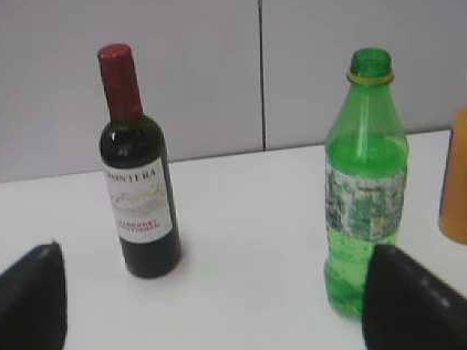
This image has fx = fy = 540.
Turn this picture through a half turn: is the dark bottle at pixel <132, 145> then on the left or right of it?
right
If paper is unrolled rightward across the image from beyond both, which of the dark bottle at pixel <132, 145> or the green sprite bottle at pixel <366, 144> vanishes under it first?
the dark bottle
